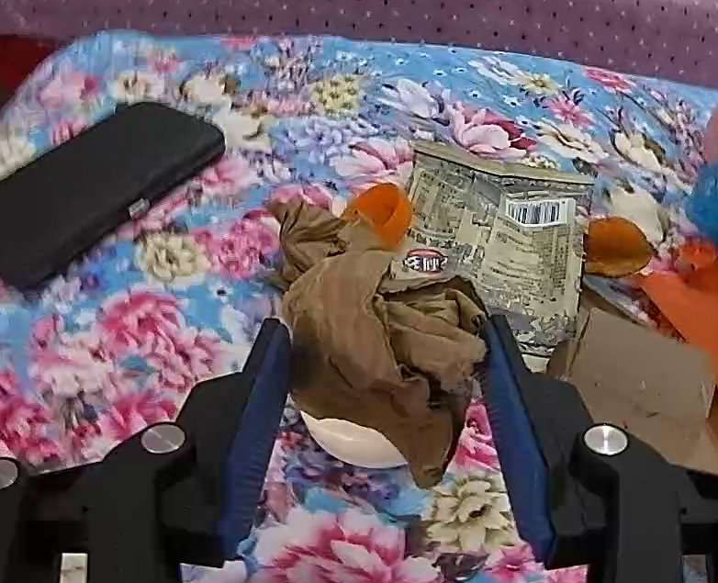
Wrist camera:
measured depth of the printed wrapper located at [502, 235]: 25.9 cm.
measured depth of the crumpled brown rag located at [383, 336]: 12.6 cm.
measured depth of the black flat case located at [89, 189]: 27.0 cm.
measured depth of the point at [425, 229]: 26.3 cm.
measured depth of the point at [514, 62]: 40.8 cm.
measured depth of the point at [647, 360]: 18.1 cm.
